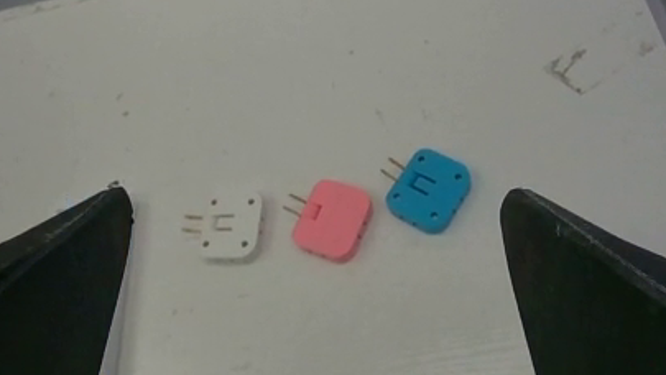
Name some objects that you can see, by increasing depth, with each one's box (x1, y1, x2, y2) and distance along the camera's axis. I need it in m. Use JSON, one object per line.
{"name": "blue square plug", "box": [385, 148, 472, 234], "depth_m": 0.540}
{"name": "pink square plug", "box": [284, 179, 372, 263], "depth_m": 0.548}
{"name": "white plastic block", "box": [197, 191, 263, 262], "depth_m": 0.568}

